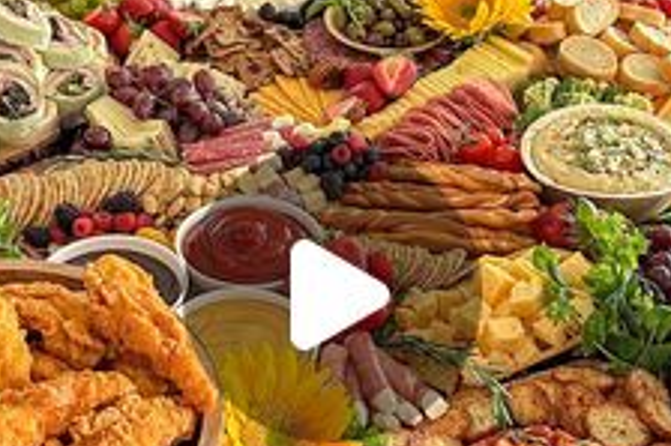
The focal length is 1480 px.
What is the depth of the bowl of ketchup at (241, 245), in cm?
154.9
